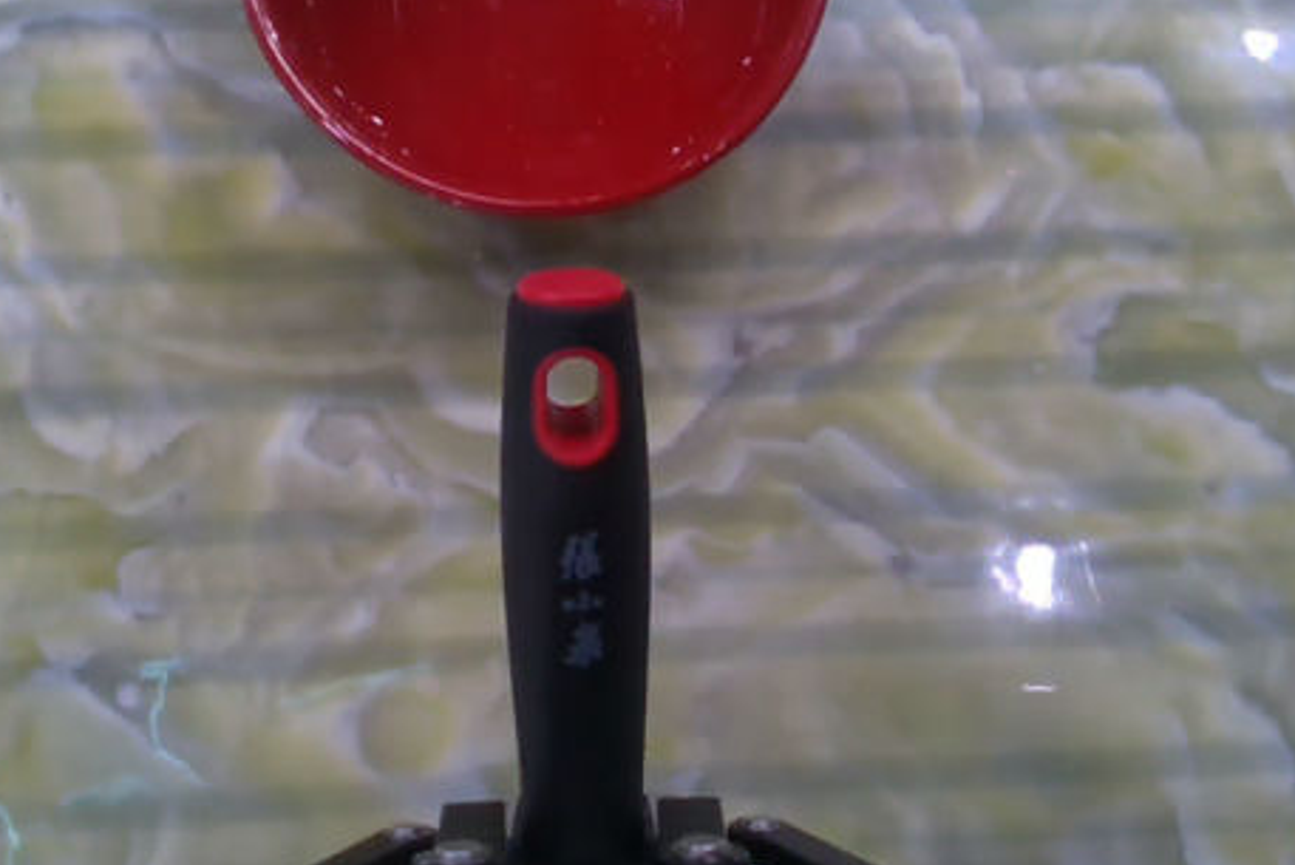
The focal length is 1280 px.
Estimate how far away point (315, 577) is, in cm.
37.8
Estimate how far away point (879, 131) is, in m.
0.403
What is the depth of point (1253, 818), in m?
0.382
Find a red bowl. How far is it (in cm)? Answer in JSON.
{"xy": [536, 89], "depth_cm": 39.1}
